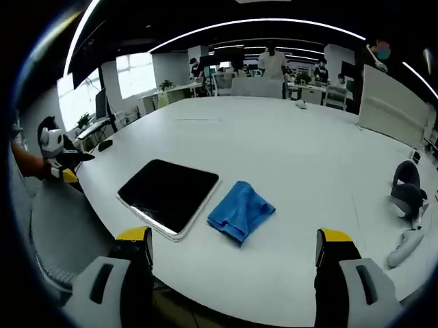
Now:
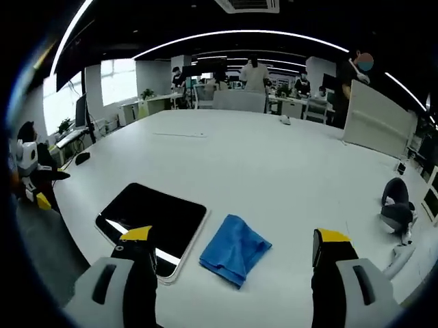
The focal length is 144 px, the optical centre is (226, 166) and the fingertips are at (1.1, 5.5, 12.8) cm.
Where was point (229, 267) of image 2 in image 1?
[232, 222]
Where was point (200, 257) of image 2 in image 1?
[208, 216]
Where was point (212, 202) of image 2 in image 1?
[225, 173]
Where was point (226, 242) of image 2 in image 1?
[232, 204]
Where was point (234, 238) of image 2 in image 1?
[240, 201]
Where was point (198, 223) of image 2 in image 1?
[209, 188]
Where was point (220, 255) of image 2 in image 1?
[225, 213]
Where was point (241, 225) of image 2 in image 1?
[248, 189]
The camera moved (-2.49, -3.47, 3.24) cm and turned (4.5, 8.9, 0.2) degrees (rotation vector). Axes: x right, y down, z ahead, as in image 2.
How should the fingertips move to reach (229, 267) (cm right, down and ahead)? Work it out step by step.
Match in image 1: (232, 222)
Lens distortion: too large to triangulate
Estimated depth: about 15.3 cm
Right of the camera: about 0.4 cm
Down from the camera: about 13.2 cm
From the fingertips = (right, down, depth) - fingertips = (0.4, 13.2, 15.3) - (1.1, 5.5, 12.8) = (-0.7, 7.7, 2.5) cm
Between the fingers? no
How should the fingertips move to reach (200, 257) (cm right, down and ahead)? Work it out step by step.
Match in image 1: (208, 216)
Lens distortion: too large to triangulate
Estimated depth: about 17.7 cm
Right of the camera: about -3.9 cm
Down from the camera: about 13.5 cm
From the fingertips = (right, down, depth) - fingertips = (-3.9, 13.5, 17.7) - (1.1, 5.5, 12.8) = (-5.0, 8.0, 4.9) cm
Between the fingers? no
